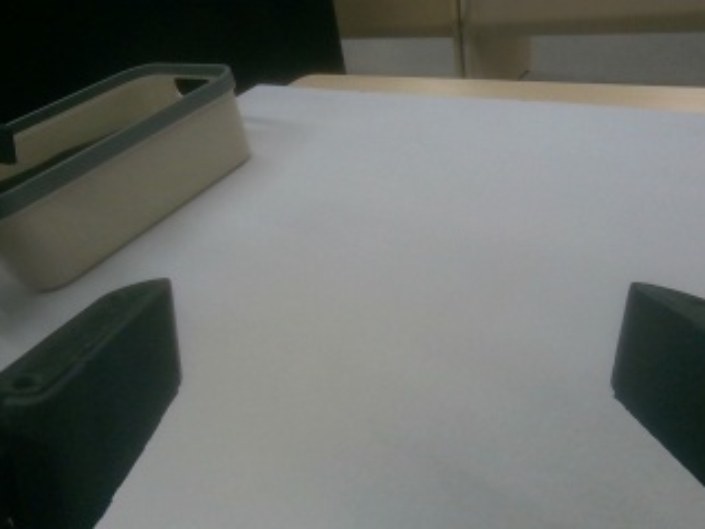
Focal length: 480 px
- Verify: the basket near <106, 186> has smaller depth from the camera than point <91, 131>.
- Yep
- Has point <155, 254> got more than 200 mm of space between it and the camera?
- Yep
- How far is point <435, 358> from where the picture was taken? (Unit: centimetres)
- About 25.7 cm
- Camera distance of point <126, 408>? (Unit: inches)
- About 2.8 in
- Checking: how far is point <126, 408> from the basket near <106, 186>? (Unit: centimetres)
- About 36.8 cm
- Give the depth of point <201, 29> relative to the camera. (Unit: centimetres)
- About 126.9 cm
